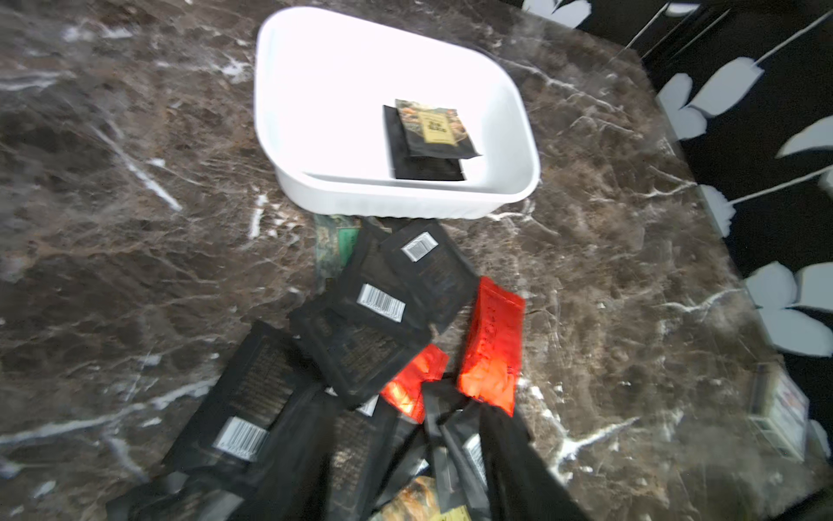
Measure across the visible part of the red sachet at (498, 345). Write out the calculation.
Real size ~ 5.1 cm
Edge pixels: (467, 339), (521, 351)
Apparent size = sqrt((521 - 467)**2 + (351 - 339)**2) = 55 px
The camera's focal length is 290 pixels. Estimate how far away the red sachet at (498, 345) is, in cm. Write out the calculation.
Distance from the camera = focal length * real size / apparent size = 290 * 5.1 / 55 = 26.9 cm
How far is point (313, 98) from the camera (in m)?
0.289
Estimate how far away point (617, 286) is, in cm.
35.9
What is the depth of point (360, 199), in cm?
22.9
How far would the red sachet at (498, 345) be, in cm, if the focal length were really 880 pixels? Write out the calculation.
Distance from the camera = focal length * real size / apparent size = 880 * 5.1 / 55 = 81.6 cm
